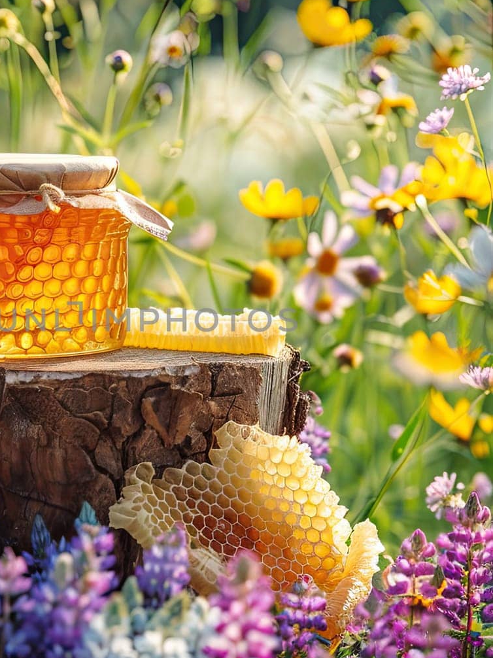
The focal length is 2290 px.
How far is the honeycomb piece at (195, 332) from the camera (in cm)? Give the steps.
Endpoints: (126, 326), (285, 334)
Physical size ~ 7.0 cm
Size in pixels = sqrt((285 - 126)**2 + (334 - 326)**2) = 159 px
Distance from the camera = focal length * physical size / size in pixels = 2290 * 7.0 / 159 = 100.8 cm
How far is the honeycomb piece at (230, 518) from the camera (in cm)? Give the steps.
Endpoints: (127, 473), (377, 571)
Physical size ~ 11.3 cm
Size in pixels = sqrt((377 - 127)**2 + (571 - 473)**2) = 269 px
Distance from the camera = focal length * physical size / size in pixels = 2290 * 11.3 / 269 = 96.2 cm
